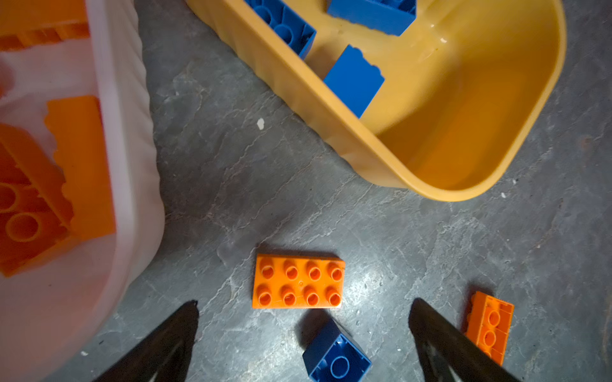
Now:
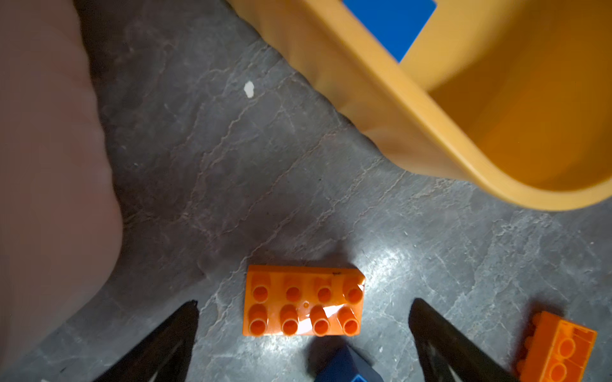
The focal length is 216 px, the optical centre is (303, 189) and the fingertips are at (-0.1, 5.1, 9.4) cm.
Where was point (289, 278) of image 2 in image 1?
[288, 261]
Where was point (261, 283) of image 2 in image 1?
[268, 264]
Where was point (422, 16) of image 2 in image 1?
[375, 87]
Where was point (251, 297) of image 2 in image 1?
[260, 276]
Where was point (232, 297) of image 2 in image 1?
[242, 280]
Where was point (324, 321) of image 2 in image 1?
[315, 295]
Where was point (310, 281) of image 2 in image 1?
[304, 264]
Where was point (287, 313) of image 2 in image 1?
[287, 289]
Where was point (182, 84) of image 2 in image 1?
[213, 118]
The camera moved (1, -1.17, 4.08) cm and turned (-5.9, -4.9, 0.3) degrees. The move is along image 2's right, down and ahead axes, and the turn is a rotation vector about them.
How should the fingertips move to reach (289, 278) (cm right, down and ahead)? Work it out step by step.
Same point in image 1: (288, 261)
Lens distortion: small
Without the rotation = (288, 261) rotated by (5.9, 4.9, -0.3) degrees = (307, 237)
Disparity in y = 237 - 278 = -41 px
Pixels from centre = 237 - 189 = 48 px
Depth = (focal length × move down - pixels from centre × move ahead) / disparity = (216 × (-1.17) - 48 × 4.08) / (-41) = (-252.72 - 195.84) / (-41) = -448.56 / (-41) = 10.9 cm
Right of the camera ≈ -0.7 cm
Down from the camera ≈ 4.3 cm
From the fingertips = (right, down, depth) - fingertips = (-0.7, 4.3, 10.9) - (-0.1, 5.1, 9.4) = (-0.6, -0.8, 1.5) cm
Between the fingers? no
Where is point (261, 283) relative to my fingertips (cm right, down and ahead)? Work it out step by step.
Same point in image 1: (268, 264)
Lens distortion: small
Without the rotation = (268, 264) rotated by (5.9, 4.9, -0.3) degrees = (288, 239)
Disparity in y = 239 - 283 = -44 px
Pixels from centre = 239 - 189 = 50 px
Depth = (focal length × move down - pixels from centre × move ahead) / disparity = (216 × (-1.17) - 50 × 4.08) / (-44) = (-252.72 - 204) / (-44) = -456.72 / (-44) = 10.4 cm
Right of the camera ≈ -2.0 cm
Down from the camera ≈ 4.2 cm
From the fingertips = (right, down, depth) - fingertips = (-2.0, 4.2, 10.4) - (-0.1, 5.1, 9.4) = (-1.9, -0.9, 1.0) cm
Between the fingers? maybe
